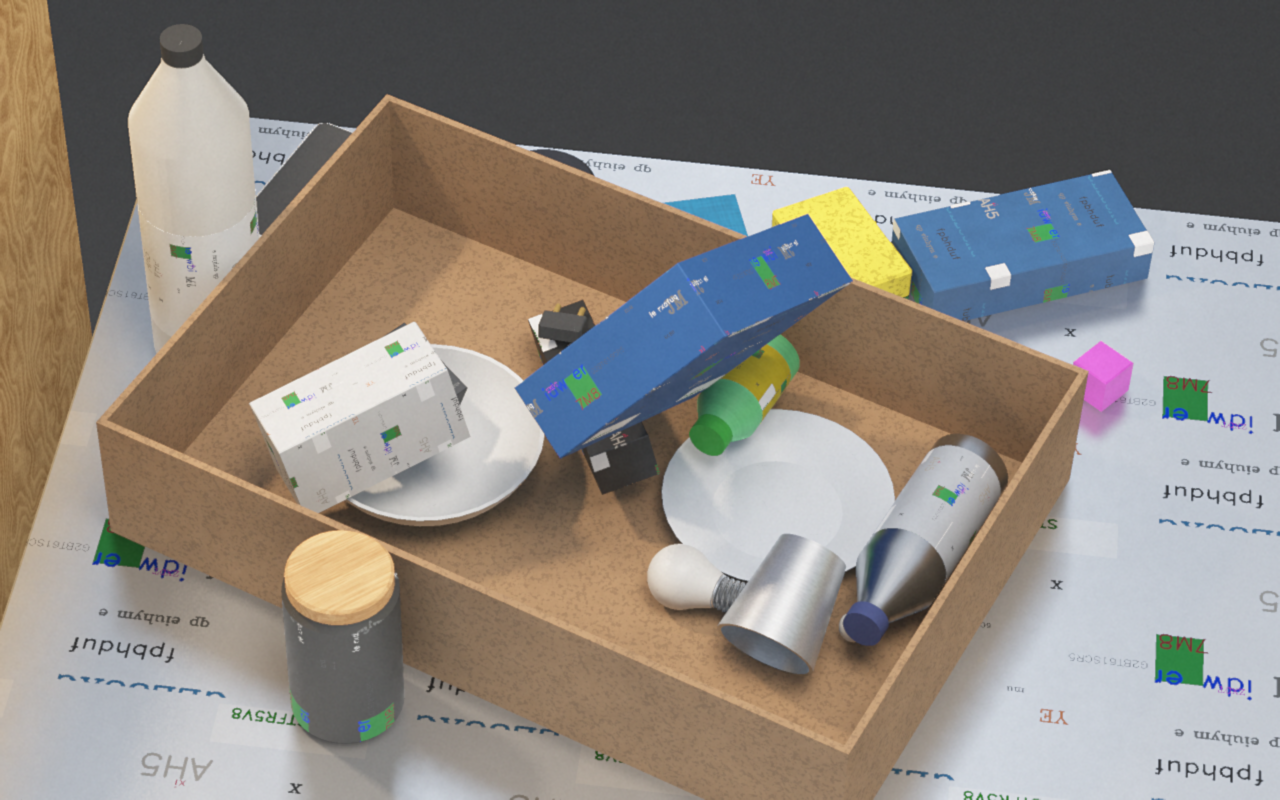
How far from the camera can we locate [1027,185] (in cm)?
403.0

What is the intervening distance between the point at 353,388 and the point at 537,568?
0.194 metres

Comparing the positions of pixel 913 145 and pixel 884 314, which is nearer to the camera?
pixel 884 314

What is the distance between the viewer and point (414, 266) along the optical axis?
275.2cm

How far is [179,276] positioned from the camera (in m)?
2.587

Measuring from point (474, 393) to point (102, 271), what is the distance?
1.363m

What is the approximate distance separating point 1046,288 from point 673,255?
0.304 meters

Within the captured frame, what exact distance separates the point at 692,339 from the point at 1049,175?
1771 mm

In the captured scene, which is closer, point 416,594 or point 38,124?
point 416,594

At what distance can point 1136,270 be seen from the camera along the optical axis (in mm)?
2753

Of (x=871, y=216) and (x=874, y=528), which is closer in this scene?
(x=874, y=528)

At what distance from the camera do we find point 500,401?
262.3cm

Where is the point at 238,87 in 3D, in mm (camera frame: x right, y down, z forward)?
(-478, -372, 4113)

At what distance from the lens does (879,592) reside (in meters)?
2.454

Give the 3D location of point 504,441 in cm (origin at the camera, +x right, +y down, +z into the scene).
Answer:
(-10.2, 3.1, 261.0)

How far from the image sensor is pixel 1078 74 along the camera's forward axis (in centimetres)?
416.3

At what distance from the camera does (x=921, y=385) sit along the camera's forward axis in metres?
2.623
